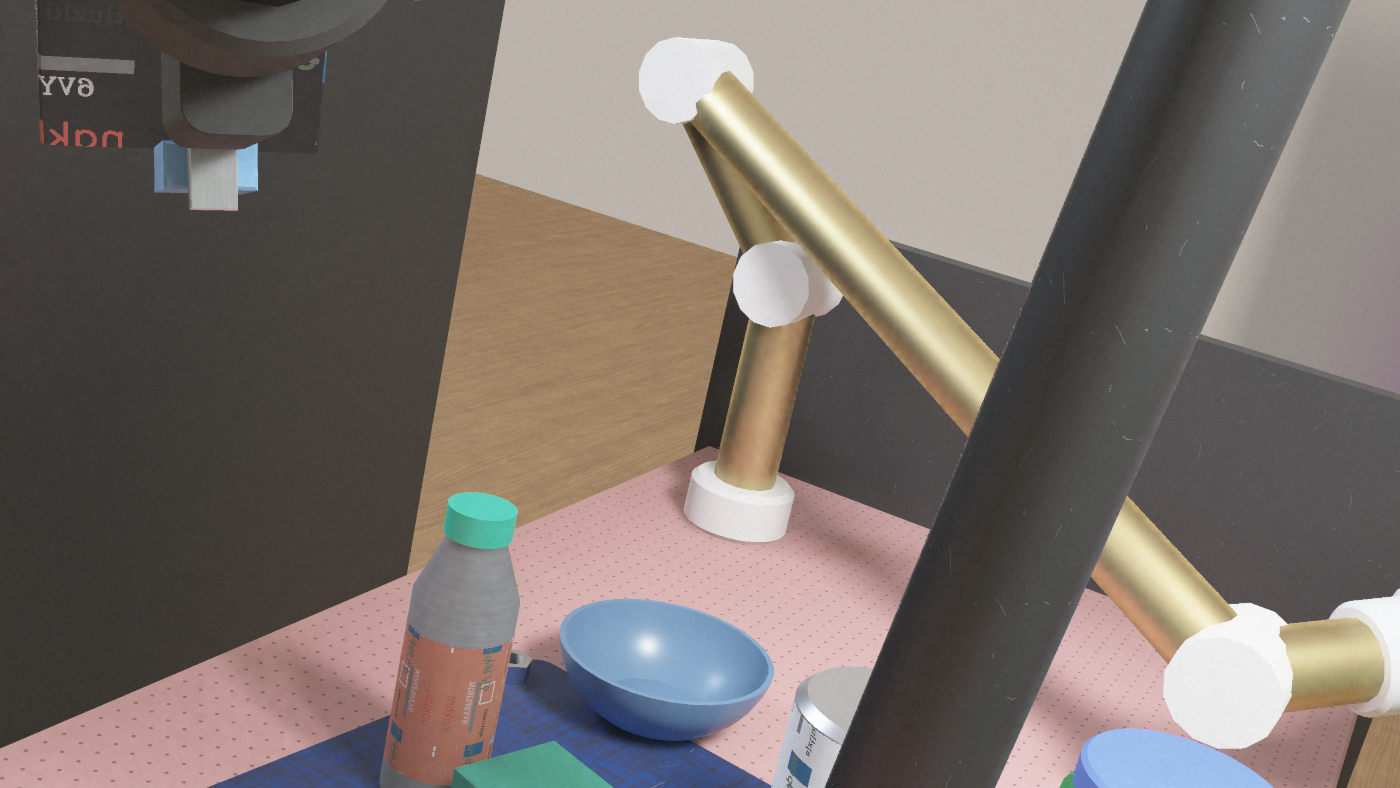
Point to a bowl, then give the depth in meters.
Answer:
(663, 667), 0.862 meters

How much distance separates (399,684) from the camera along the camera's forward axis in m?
0.698

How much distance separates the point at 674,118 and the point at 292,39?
703 millimetres

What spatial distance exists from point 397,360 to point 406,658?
0.667m

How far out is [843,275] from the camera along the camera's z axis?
0.944 m

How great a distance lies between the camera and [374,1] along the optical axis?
1.193 feet

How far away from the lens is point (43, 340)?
0.990 m

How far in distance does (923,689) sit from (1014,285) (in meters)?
0.702

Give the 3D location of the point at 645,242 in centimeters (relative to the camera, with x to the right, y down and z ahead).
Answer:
(-18.7, -51.9, 547.9)

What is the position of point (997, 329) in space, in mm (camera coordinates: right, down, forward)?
(211, -46, 1136)

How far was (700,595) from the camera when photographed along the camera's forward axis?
98.5 cm

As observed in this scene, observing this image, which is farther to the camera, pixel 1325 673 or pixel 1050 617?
pixel 1325 673

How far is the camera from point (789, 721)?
651 mm

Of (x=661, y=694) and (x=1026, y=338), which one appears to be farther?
(x=661, y=694)

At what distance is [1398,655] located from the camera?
30.49 inches

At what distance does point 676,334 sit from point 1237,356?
338.1 cm

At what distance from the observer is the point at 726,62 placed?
3.455ft

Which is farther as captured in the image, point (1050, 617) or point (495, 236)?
point (495, 236)
